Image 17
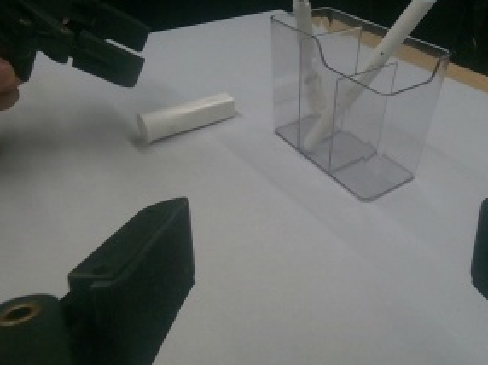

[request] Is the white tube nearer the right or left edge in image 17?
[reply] left
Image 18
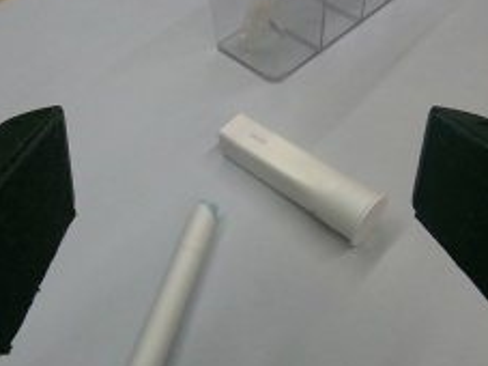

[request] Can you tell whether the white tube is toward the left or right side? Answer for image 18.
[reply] right
